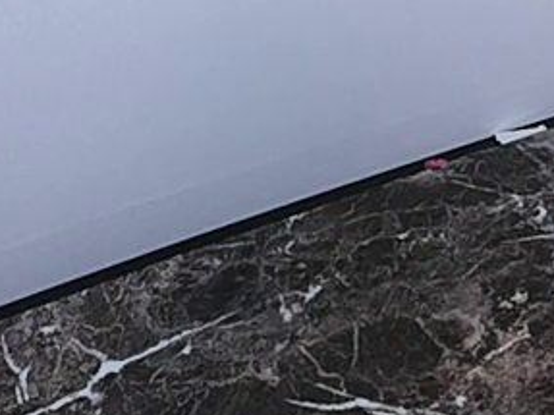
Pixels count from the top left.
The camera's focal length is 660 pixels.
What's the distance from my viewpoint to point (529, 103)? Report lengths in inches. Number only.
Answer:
26.5
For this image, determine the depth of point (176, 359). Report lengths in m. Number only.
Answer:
0.460
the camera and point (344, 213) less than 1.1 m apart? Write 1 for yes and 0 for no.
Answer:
1
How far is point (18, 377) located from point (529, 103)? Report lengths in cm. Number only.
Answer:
56.5
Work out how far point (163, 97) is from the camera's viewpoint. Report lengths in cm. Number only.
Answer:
49.6
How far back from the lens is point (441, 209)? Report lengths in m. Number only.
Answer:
0.563
